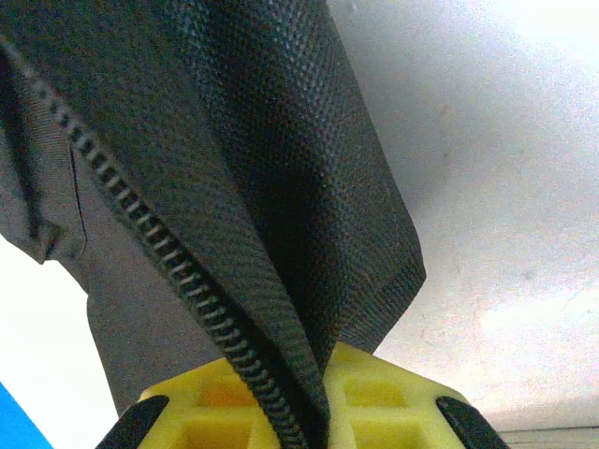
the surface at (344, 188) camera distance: 7.9cm.
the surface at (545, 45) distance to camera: 7.6cm.
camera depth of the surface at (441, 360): 14.0cm.
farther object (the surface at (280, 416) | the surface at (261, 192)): The surface at (261, 192).
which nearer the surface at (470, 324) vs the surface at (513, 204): The surface at (513, 204).
